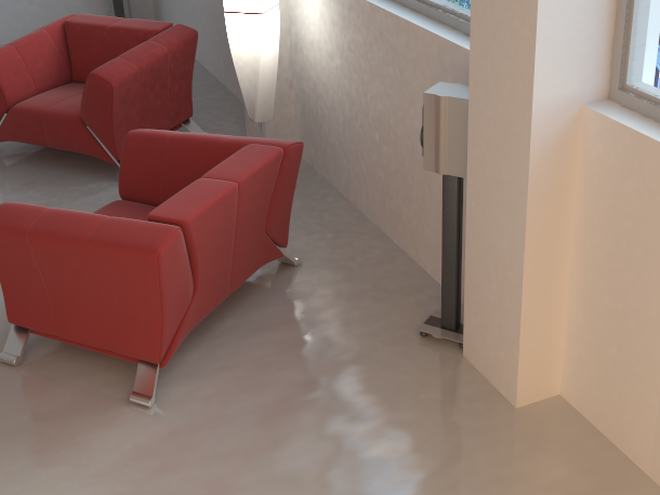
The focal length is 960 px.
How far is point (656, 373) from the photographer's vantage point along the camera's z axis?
319cm

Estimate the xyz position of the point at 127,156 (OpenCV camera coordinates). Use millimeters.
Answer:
(-983, -443, 4622)

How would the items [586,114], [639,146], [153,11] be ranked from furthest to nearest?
[153,11] → [586,114] → [639,146]

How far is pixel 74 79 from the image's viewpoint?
21.0 ft

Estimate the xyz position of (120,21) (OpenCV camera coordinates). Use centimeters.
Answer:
(-139, -150, 630)

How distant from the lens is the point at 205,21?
7.42 metres

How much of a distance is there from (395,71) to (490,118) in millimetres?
1180

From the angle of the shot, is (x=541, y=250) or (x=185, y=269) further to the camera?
(x=185, y=269)

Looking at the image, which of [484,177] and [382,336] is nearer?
[484,177]

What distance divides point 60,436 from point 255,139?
5.10ft

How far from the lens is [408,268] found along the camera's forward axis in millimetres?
4713

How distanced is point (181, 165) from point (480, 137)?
159 cm

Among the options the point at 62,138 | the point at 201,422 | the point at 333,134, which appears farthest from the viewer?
the point at 62,138

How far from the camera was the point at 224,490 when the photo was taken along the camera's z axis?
3.39 m

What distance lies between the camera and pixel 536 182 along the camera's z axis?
10.8 ft

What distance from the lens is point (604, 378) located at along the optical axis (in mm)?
3483

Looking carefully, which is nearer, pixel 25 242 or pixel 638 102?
pixel 638 102

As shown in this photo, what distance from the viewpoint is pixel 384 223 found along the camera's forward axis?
198 inches

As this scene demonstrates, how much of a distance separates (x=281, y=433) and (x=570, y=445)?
1064 millimetres

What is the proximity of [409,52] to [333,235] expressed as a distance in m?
1.16

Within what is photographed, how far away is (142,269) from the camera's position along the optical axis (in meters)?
3.58

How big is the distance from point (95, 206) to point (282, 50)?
1.45m

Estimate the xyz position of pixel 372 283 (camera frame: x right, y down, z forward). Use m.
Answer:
(0.20, 0.17, 4.60)
